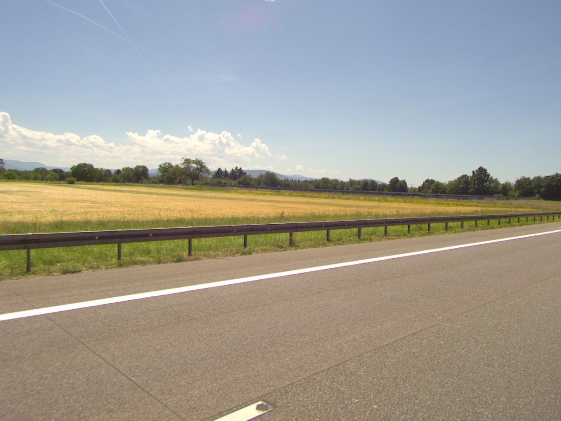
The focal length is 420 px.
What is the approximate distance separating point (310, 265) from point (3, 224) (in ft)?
42.8

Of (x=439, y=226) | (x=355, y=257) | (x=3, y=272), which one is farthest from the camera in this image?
(x=439, y=226)

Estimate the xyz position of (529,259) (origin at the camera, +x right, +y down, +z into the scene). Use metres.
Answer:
(6.27, 1.19, 10.92)

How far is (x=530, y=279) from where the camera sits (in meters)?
8.13

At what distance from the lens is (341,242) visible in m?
14.6

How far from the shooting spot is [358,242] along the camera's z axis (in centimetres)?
1482

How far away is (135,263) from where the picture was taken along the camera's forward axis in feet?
30.5

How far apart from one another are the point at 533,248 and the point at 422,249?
357 cm

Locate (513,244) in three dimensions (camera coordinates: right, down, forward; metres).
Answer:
(7.87, 1.12, 14.62)

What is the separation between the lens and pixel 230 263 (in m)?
9.56

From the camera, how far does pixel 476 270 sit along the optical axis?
907cm

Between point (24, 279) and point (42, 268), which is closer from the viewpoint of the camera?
point (24, 279)

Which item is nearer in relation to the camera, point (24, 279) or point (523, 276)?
point (24, 279)

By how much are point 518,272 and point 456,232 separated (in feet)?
35.9

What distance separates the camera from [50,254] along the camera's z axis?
34.5 feet

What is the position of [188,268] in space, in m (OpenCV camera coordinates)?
(-1.96, 1.19, 8.80)

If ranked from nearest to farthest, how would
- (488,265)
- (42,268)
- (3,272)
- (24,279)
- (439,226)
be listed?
(24,279) < (3,272) < (42,268) < (488,265) < (439,226)

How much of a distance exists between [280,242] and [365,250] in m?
3.13

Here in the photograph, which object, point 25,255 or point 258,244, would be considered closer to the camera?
point 25,255

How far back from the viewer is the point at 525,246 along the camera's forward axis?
549 inches

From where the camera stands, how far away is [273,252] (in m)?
11.7

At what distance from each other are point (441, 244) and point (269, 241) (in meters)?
5.86

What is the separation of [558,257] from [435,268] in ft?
14.9
